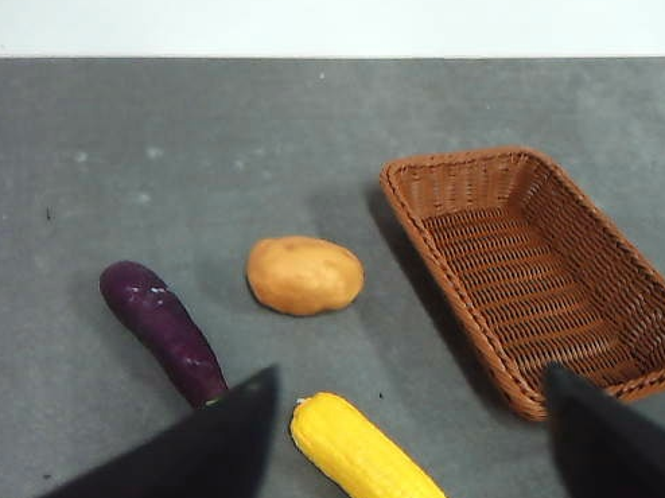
If the eggplant had been mistakenly moved to exactly where the bumpy yellow corn is, which way would it need to go back in the image, left or right? left
If you scatter-plot the objects' pixel coordinates on matplotlib's default y-up axes without inverting them, which of the bumpy yellow corn or the eggplant is plotted higher? the bumpy yellow corn
Which way should a wrist camera swing, right or left, to re-center its view from the bumpy yellow corn to the eggplant? left
